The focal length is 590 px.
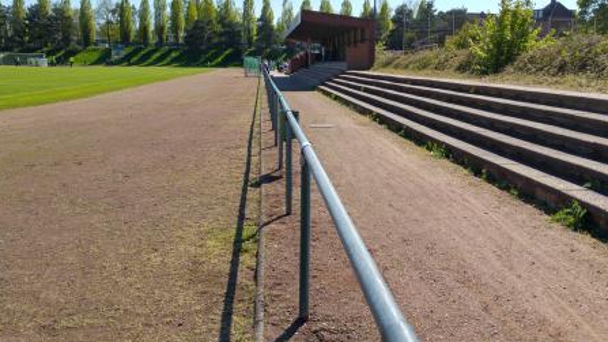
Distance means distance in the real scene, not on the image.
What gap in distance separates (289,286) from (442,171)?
4696 millimetres

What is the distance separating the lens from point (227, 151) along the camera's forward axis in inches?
426

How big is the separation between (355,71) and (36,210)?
22205mm

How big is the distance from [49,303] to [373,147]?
7.37 meters

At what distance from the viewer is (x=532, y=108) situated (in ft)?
29.0

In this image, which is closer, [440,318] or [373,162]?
[440,318]

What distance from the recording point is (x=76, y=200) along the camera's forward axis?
7199 millimetres

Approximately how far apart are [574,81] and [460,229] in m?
7.92

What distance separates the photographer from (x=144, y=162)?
385 inches

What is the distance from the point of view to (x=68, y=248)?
5.38m

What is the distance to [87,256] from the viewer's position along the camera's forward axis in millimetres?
5146

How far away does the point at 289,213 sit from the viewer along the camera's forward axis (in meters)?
6.31

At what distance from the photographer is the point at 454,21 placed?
29.8 m

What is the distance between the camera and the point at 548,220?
5743 mm

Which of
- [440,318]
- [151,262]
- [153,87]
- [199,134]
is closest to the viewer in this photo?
[440,318]

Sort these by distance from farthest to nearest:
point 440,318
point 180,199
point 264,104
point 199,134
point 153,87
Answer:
point 153,87
point 264,104
point 199,134
point 180,199
point 440,318

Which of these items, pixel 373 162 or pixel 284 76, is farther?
pixel 284 76

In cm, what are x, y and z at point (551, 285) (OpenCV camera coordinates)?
(181, 83, 420)

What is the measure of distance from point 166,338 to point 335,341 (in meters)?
1.02

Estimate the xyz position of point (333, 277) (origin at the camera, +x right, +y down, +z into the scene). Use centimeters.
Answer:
(23, 81, 450)

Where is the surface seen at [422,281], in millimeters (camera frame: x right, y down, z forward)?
(893, 830, 4391)

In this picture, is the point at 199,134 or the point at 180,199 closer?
the point at 180,199

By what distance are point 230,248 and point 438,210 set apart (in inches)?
95.4
